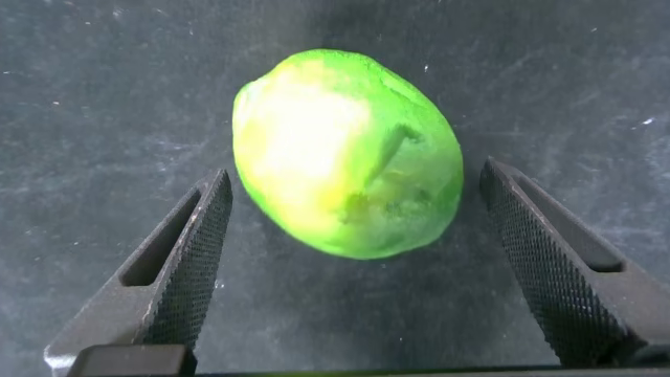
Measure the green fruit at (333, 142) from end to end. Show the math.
Real size ≈ 7.2 cm
Endpoints: (266, 75), (431, 240)
Size in pixels = √((431 - 266)² + (240 - 75)²) = 233 px
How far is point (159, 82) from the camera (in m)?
0.138
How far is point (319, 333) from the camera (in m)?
0.179
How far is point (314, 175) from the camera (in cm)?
8.9
